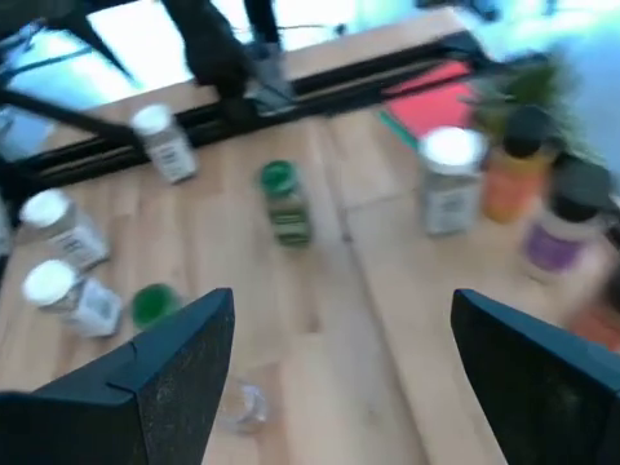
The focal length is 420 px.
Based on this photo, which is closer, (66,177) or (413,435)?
(413,435)

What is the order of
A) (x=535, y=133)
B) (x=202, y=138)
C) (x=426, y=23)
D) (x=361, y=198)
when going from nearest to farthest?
1. (x=535, y=133)
2. (x=361, y=198)
3. (x=202, y=138)
4. (x=426, y=23)

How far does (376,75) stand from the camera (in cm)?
66.4

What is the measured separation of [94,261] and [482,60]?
2.026ft

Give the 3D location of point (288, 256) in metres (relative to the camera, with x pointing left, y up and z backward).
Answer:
(0.025, -0.028, -0.499)

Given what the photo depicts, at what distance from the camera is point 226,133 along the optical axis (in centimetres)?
64.1

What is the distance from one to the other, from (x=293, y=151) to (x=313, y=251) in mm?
175

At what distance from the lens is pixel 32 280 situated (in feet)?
1.329

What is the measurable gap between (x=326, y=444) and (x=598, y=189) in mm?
303

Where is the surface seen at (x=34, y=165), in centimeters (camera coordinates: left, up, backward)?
(43.9, 10.6, -65.7)

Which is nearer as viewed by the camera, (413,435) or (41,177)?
(413,435)

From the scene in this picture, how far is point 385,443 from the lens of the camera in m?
0.368

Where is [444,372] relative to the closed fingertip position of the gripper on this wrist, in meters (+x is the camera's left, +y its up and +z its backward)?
(-0.104, -0.099, -0.244)

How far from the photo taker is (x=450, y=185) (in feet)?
1.182

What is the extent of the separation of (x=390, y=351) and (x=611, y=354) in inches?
12.42

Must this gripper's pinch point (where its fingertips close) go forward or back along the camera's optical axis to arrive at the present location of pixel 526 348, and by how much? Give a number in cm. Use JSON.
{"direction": "back", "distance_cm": 3.3}

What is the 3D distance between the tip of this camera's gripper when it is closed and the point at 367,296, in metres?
0.350

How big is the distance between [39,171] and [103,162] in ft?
0.371

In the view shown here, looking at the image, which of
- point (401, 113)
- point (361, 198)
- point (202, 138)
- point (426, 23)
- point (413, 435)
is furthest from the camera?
point (426, 23)

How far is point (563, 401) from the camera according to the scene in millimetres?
67

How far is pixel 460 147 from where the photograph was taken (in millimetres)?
349

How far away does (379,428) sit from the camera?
0.376 m

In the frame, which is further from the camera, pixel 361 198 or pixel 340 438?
pixel 361 198

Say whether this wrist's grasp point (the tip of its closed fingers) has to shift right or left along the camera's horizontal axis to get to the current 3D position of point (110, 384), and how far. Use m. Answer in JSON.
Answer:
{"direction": "left", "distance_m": 0.038}

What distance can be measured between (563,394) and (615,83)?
2082mm

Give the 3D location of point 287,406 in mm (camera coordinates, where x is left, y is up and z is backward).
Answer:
(22, -167, -401)

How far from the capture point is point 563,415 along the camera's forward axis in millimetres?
67
